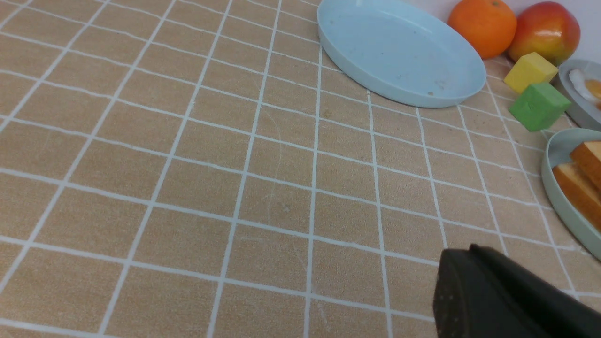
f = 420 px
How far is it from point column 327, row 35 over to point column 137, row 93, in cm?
Around 19.0 centimetres, point to point.
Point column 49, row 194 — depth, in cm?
Depth: 22.4 centimetres.
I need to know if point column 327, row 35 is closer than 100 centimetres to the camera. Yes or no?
Yes.
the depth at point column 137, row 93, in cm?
I'd say 29.6 centimetres.
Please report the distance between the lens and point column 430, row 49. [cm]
Close to 47.2 centimetres.
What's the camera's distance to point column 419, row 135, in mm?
I'd say 363 millimetres.
